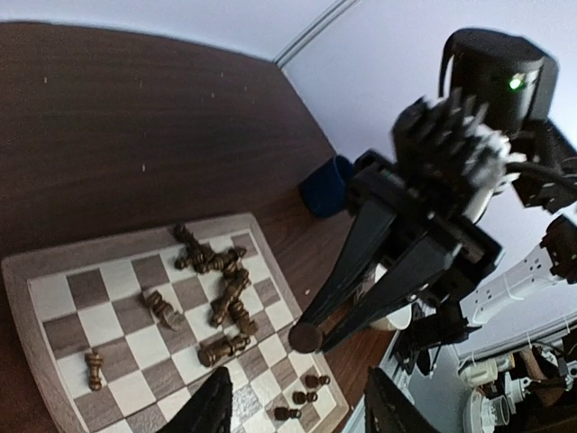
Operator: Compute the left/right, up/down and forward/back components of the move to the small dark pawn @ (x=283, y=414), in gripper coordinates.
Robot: Left: 1.5 cm, down: 19.4 cm, forward: 10.0 cm.
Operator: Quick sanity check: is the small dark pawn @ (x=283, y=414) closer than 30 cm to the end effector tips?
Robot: Yes.
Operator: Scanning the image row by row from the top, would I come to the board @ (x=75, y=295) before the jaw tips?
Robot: Yes.
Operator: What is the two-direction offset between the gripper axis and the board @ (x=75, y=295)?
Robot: Left: 17.4 cm, down: 4.0 cm.
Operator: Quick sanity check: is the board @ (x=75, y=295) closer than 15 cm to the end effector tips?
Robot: No.
